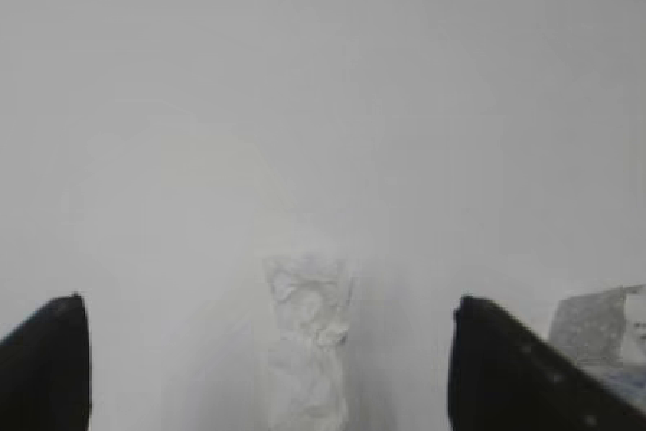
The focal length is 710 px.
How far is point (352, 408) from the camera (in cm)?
35.2
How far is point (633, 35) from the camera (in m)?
0.416
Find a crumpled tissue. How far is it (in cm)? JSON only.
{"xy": [309, 363], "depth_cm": 33.7}
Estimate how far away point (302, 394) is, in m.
0.334
